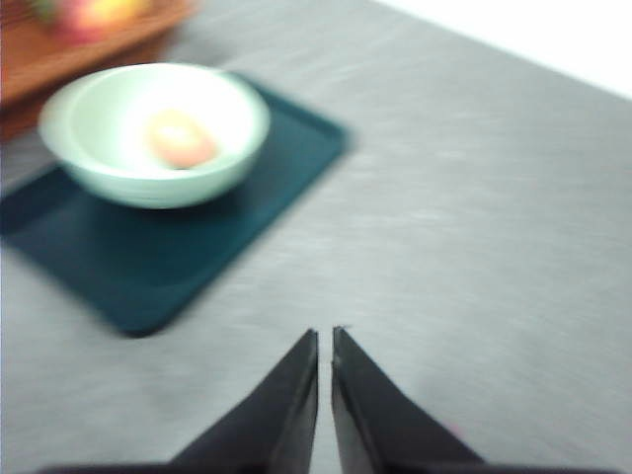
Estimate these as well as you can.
distance the egg at (181,139) to point (87,145) ... 6.3 centimeters
greater camera distance (the egg at (181,139), point (501,147)) ... Point (501,147)
point (162,52) / point (60,155) distance ... 14.7 centimeters
closest to lens, point (87,145) or point (550,449) ... Point (550,449)
point (168,228) range from camera ... 32.4 centimeters
